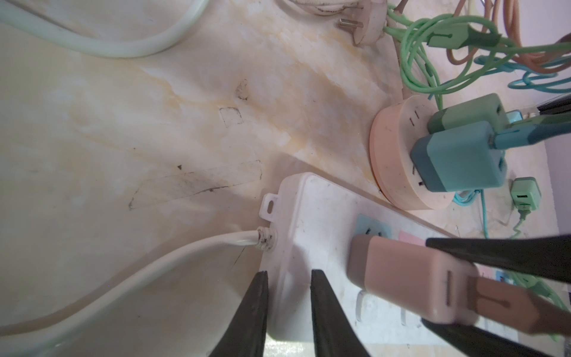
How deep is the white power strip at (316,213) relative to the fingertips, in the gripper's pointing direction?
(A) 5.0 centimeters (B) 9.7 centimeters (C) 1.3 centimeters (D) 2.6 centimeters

D

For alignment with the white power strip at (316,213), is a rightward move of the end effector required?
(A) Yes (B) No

A

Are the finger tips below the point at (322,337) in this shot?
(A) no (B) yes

A

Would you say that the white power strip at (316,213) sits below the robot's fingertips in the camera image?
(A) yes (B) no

B

